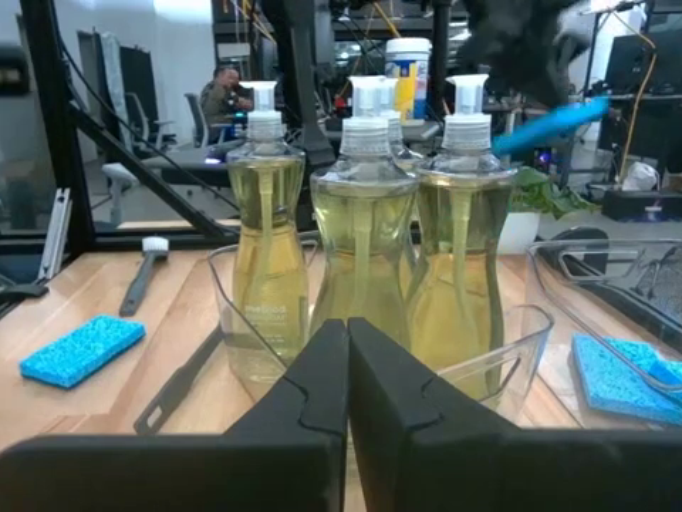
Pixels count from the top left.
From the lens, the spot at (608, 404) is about 14.6 in away.
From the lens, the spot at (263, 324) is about 14.0 in away.
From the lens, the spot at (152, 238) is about 27.3 in away.
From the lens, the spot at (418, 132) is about 43.5 in away.
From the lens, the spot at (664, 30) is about 169.5 in away.
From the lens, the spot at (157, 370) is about 16.6 in away.
